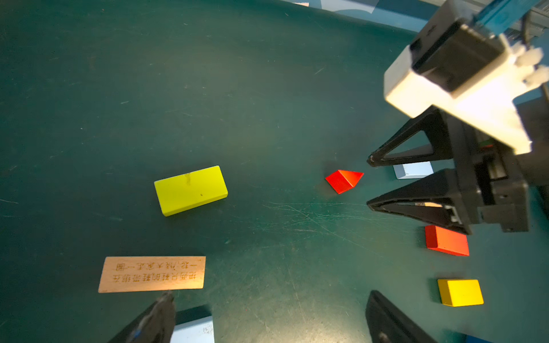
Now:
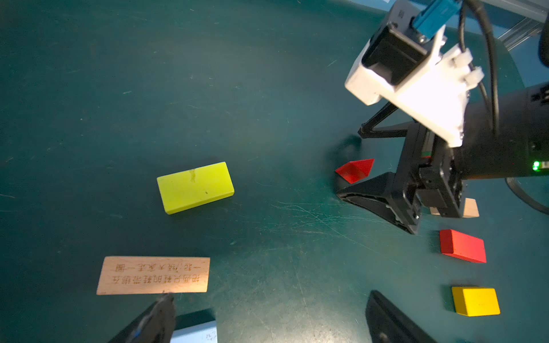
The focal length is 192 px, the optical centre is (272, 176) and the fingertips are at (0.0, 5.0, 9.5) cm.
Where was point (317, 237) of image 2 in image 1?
[308, 235]
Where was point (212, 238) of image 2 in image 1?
[207, 238]
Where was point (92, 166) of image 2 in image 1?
[92, 172]
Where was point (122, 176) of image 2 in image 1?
[121, 181]
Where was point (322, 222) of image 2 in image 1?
[312, 221]
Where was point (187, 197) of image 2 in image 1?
[183, 199]
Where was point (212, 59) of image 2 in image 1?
[205, 69]
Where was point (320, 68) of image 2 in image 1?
[308, 76]
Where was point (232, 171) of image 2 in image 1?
[225, 174]
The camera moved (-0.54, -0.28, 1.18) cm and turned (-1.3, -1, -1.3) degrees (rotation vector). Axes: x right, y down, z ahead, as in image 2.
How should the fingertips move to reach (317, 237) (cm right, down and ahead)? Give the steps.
Same point in image 1: (308, 235)
Lens distortion: small
Without the rotation = (308, 235) rotated by (1.3, 1, 1.3) degrees = (310, 231)
Shift in x = 310 - 317 = -7 px, too small to triangulate
Depth ≈ 19.9 cm
Right of the camera ≈ 4.6 cm
Down from the camera ≈ 5.9 cm
From the fingertips = (right, down, depth) - fingertips = (4.6, 5.9, 19.9) - (0.0, 5.0, 9.5) = (4.6, 0.9, 10.4) cm
If I closed now, would that point be between the fingertips? no
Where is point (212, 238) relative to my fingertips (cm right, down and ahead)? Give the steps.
Same point in image 1: (207, 238)
Lens distortion: small
Without the rotation = (207, 238) rotated by (1.3, 1, 1.3) degrees = (210, 231)
Shift in y = 231 - 238 = -7 px, too small to triangulate
Depth ≈ 17.1 cm
Right of the camera ≈ -5.4 cm
Down from the camera ≈ 5.2 cm
From the fingertips = (right, down, depth) - fingertips = (-5.4, 5.2, 17.1) - (0.0, 5.0, 9.5) = (-5.4, 0.2, 7.6) cm
If I closed now, would that point be between the fingertips? no
